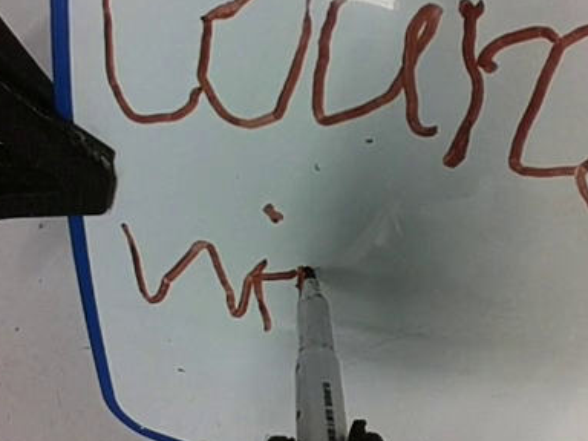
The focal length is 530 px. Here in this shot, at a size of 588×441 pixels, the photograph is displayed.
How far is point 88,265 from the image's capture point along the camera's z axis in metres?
0.168

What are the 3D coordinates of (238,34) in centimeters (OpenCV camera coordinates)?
(-1.3, -4.4, 11.8)

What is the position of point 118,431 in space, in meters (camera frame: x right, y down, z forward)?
(-0.085, 0.102, 0.233)

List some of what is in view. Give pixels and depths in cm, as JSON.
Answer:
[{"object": "white marker", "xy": [320, 383], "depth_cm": 10.4}]

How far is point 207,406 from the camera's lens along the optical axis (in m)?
0.190

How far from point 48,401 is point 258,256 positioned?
168mm

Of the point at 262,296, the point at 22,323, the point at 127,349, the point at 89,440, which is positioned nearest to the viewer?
the point at 262,296

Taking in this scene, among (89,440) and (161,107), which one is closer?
(161,107)

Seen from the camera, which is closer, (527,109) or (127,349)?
(527,109)

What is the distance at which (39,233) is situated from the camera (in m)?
0.286

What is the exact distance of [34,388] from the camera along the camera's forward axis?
0.243 m

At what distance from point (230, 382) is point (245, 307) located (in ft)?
0.121

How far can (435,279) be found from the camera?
0.455 ft

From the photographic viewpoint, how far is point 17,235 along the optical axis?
286 millimetres

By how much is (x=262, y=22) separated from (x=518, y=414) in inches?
5.66

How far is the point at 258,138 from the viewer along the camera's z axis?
0.429 ft

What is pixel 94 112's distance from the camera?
13.8cm

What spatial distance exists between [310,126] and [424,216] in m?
0.037
